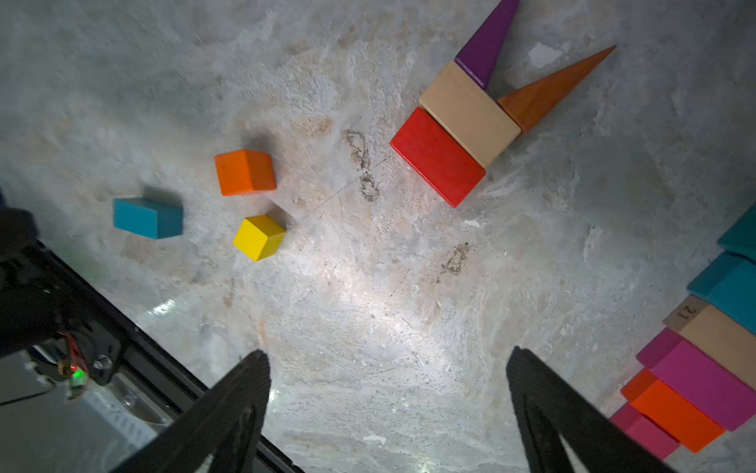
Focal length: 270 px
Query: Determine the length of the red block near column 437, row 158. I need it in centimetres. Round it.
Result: Best guess, 6 cm.
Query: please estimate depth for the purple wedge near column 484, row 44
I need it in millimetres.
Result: It's roughly 160 mm from the lens.
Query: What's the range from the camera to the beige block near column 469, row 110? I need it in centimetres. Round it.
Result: Close to 16 cm.
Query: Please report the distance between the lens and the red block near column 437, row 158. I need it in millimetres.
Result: The camera is 167 mm from the red block near column 437, row 158.
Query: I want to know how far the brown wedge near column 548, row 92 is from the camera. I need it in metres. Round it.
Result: Maybe 0.15 m.
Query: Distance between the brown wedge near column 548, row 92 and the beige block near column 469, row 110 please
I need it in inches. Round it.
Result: Just about 2 in.
